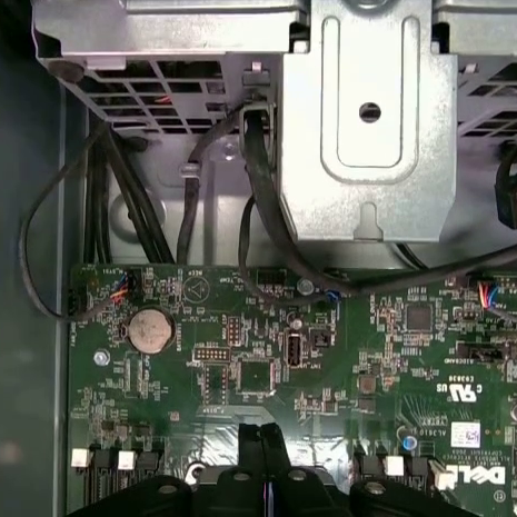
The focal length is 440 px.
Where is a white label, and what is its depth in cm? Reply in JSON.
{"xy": [465, 431], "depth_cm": 19.9}
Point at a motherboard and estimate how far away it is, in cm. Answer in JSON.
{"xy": [446, 398], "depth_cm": 20.0}
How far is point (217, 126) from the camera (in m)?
0.190
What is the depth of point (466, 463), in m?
0.199
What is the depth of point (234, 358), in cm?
20.4
